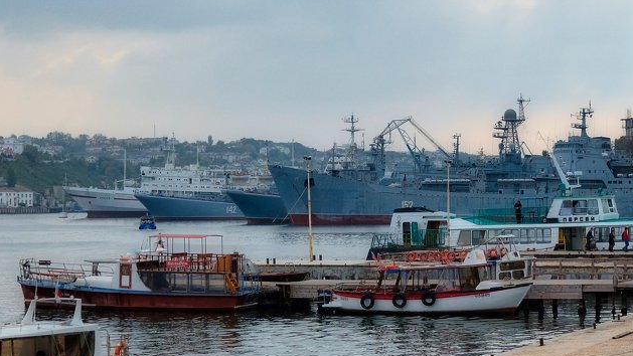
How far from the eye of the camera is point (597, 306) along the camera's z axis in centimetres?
4034

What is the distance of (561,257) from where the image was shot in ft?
172

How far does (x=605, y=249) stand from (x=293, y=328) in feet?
70.9

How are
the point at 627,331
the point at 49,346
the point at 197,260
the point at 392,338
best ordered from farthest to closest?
the point at 197,260
the point at 392,338
the point at 627,331
the point at 49,346

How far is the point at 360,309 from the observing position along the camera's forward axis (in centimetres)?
4422

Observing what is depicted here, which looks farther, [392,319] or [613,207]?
[613,207]

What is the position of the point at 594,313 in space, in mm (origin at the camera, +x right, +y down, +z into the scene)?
(10146, 4946, 43378)

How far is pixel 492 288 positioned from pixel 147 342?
484 inches

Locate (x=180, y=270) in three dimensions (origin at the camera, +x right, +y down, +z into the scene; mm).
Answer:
(-5485, 3727, 48626)

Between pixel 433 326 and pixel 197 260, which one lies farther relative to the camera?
pixel 197 260

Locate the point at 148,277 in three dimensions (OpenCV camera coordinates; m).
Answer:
(-6.80, 4.02, 48.73)

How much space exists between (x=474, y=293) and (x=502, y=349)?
28.2 feet

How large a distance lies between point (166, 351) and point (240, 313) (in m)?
11.0

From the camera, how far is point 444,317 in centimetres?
4286

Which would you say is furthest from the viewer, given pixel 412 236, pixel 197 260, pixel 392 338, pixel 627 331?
pixel 412 236

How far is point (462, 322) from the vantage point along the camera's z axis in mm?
41467

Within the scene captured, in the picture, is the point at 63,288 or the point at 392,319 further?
the point at 63,288

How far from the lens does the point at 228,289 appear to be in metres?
47.7

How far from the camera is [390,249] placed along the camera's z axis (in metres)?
57.5

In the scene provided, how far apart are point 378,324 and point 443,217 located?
19065 millimetres

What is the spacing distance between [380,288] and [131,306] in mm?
10880

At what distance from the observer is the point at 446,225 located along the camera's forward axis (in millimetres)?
57534

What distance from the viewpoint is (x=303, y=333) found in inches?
1586
